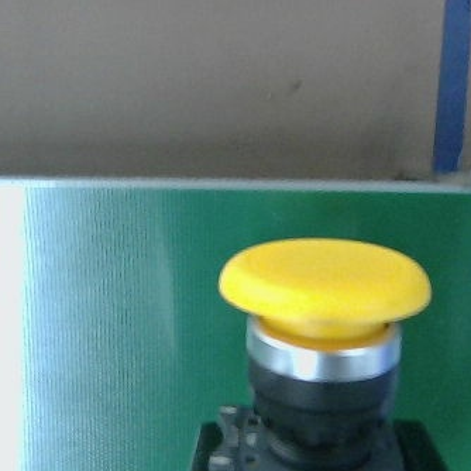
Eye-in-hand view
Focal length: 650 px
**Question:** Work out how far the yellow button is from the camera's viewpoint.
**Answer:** 12.8 cm

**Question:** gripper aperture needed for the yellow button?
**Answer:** 4.3 cm

